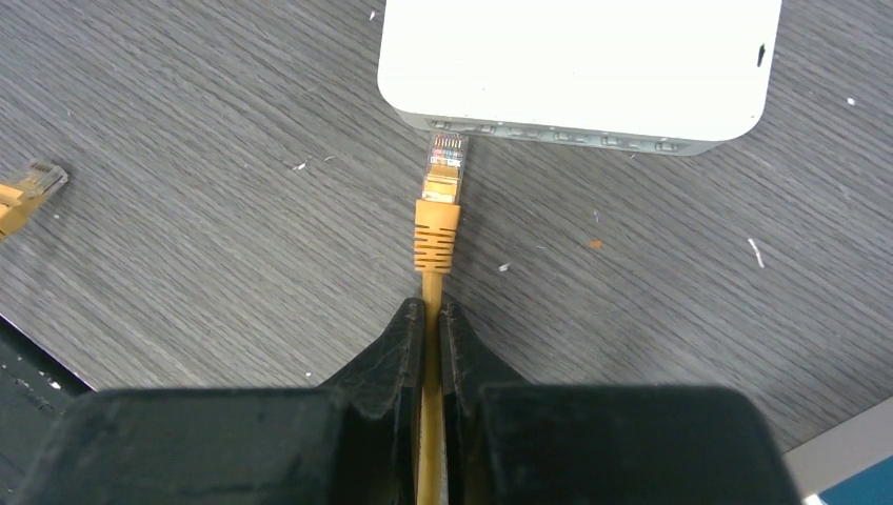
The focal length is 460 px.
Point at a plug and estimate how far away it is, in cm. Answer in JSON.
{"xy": [443, 168], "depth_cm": 13.6}
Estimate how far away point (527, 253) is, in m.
0.147
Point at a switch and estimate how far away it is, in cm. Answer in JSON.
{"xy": [579, 63], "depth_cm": 12.1}
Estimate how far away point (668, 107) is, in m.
0.119
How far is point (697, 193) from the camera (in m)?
0.139
